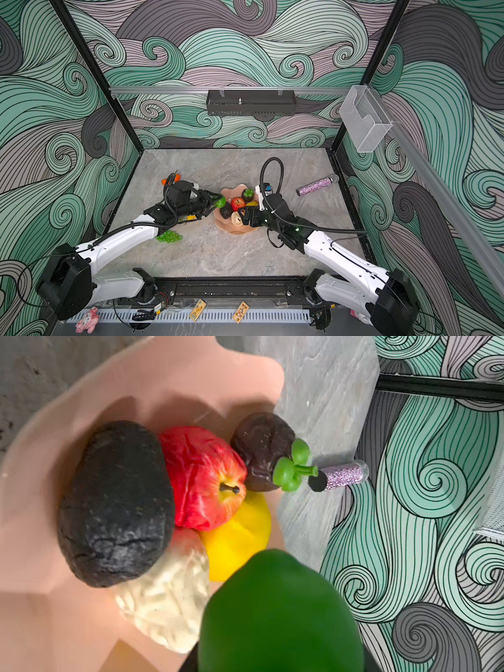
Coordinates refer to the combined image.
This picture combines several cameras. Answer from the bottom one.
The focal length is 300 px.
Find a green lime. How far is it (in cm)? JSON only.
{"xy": [280, 649], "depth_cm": 7.0}
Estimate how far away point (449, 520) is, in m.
0.678
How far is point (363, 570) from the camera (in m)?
0.725
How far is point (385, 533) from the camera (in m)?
0.724
